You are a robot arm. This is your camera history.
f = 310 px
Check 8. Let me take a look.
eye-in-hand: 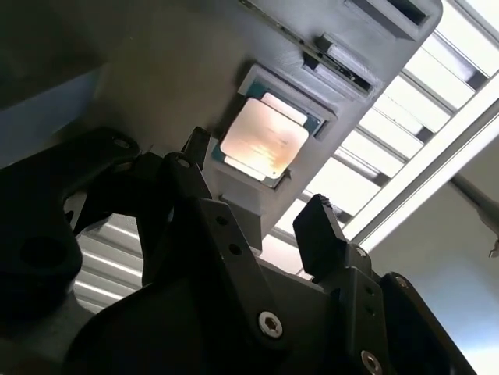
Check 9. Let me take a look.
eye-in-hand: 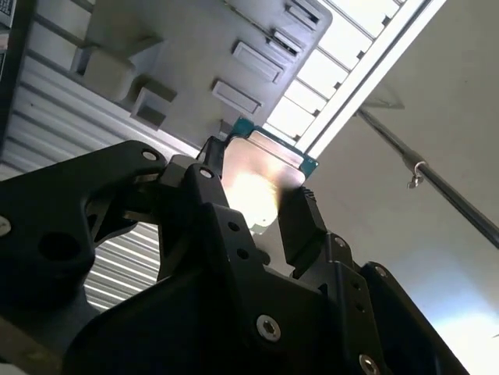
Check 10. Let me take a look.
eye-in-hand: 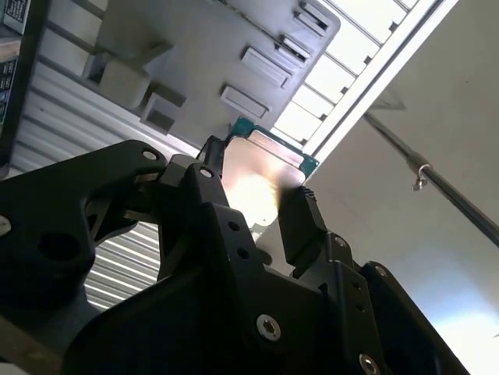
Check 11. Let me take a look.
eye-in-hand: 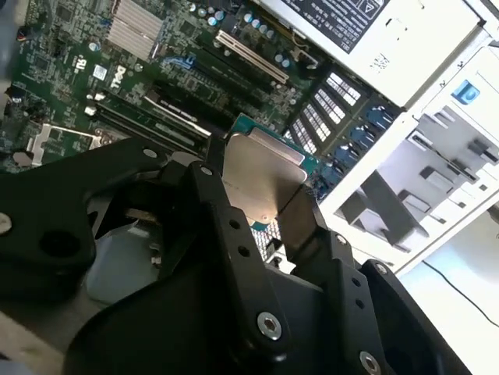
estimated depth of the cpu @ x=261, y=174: 15 centimetres
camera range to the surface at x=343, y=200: 26 centimetres
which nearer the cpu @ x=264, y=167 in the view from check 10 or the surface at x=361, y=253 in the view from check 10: the cpu @ x=264, y=167 in the view from check 10
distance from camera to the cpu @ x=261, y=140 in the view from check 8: 18 centimetres
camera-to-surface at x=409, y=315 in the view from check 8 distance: 10 centimetres
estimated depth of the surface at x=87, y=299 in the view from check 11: 6 centimetres
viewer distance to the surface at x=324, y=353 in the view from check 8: 7 centimetres
